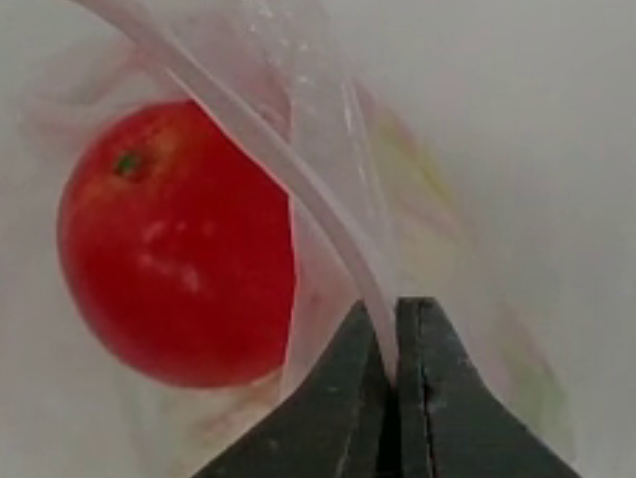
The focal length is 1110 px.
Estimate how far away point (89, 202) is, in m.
0.29
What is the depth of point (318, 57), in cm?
42.1
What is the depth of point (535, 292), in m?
0.41
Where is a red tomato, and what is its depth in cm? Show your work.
Position in the image: (176, 230)
Edges: (81, 155), (281, 355)
Apparent size = sqrt((281 - 81)**2 + (355 - 155)**2) = 283 px
Physical size ~ 7.5 cm
Depth = focal length * physical size / apparent size = 1110 * 7.5 / 283 = 29.4 cm
